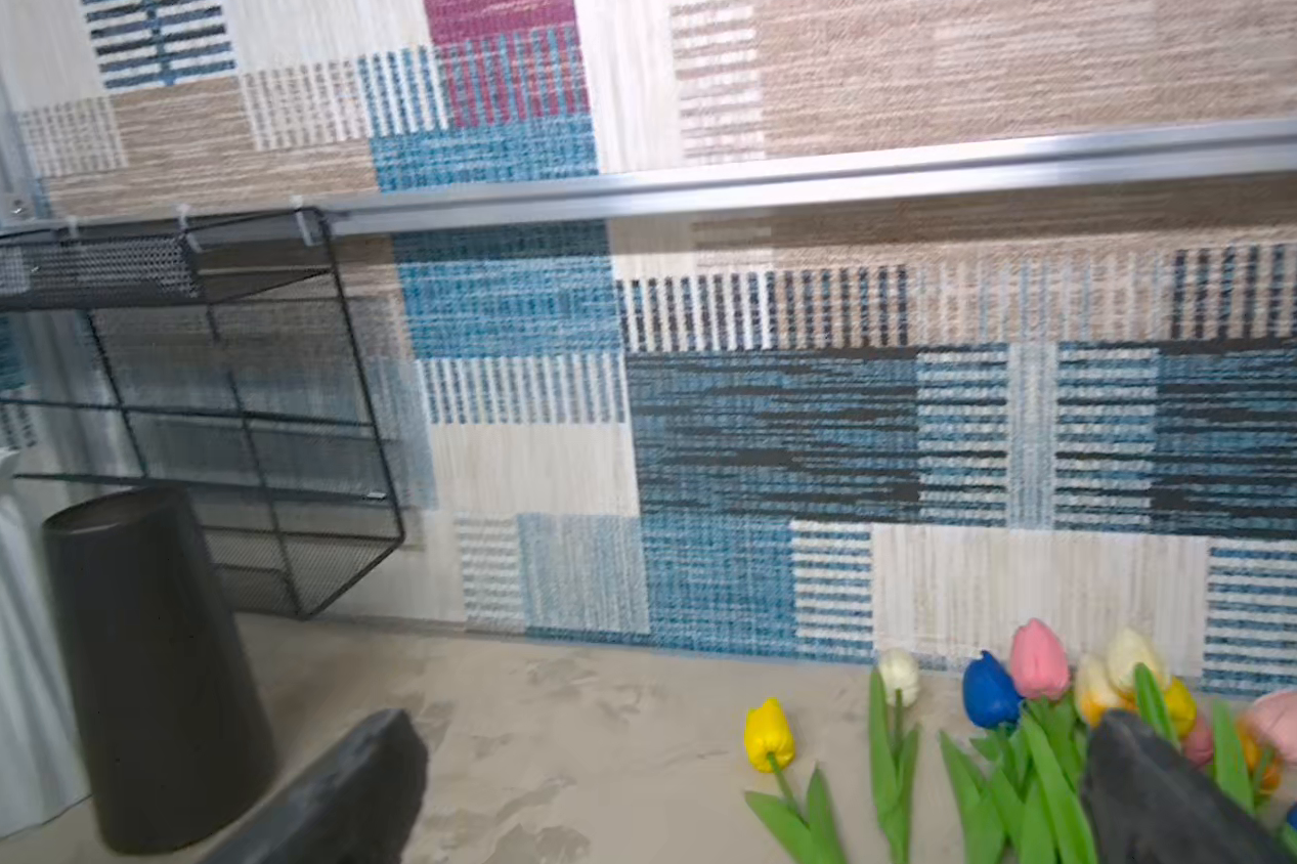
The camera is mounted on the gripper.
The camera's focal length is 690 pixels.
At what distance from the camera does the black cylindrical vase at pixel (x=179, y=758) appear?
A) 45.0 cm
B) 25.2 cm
A) 45.0 cm
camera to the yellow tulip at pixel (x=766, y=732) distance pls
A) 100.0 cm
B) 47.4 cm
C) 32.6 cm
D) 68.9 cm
B) 47.4 cm
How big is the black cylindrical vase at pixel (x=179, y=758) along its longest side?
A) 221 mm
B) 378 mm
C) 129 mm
A) 221 mm
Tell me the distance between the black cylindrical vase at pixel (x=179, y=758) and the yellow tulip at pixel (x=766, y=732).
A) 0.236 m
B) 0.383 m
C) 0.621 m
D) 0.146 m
B) 0.383 m
